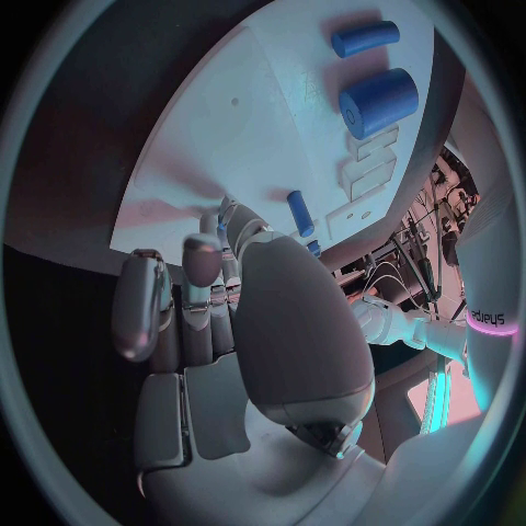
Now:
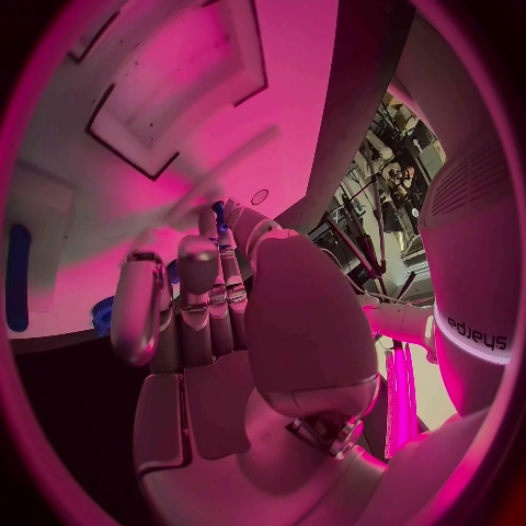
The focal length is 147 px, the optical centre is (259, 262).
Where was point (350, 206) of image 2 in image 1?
[414, 230]
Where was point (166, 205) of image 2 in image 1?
[332, 209]
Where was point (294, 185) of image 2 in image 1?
[380, 210]
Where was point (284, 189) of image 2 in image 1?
[375, 212]
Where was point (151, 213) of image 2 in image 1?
[326, 211]
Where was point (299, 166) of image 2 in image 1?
[386, 200]
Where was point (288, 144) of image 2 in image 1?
[384, 190]
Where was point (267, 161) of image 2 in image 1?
[375, 198]
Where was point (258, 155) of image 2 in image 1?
[373, 196]
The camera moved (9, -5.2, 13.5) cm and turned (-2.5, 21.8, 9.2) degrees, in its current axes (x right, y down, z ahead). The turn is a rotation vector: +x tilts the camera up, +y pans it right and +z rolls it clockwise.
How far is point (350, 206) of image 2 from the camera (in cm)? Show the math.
Match in image 1: (414, 230)
Lens distortion: too large to triangulate
Depth ≈ 61.7 cm
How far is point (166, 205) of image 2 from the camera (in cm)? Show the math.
Match in image 1: (332, 209)
Lens distortion: too large to triangulate
Depth ≈ 9.8 cm
